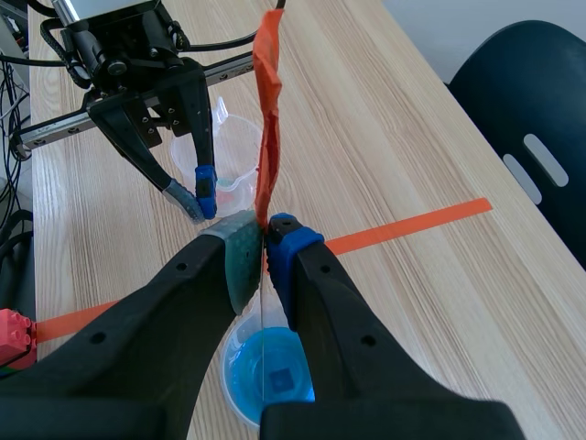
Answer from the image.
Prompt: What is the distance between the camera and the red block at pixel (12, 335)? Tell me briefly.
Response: Estimated at 303 mm.

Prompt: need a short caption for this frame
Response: Two robot grippers over a wooden table with plastic cups

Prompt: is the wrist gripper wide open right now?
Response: No, its fingertips are closed together.

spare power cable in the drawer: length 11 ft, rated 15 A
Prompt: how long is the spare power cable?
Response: 11 ft

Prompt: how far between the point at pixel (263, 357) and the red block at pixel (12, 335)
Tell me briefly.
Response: About 217 mm.

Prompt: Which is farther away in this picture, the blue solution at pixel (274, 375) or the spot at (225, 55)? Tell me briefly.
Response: It would be the spot at (225, 55).

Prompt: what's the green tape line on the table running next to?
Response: The tape line on the table is orange, not green, and it runs behind the near gripper.

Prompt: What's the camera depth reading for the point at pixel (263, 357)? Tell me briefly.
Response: The camera is 333 mm from the point at pixel (263, 357).

